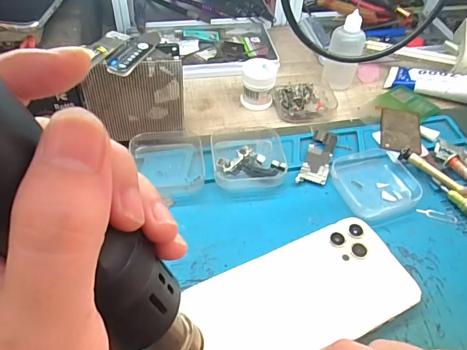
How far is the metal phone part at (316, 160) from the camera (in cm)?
36.0
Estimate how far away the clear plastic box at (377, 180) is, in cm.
34.0
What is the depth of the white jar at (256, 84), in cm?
41.0
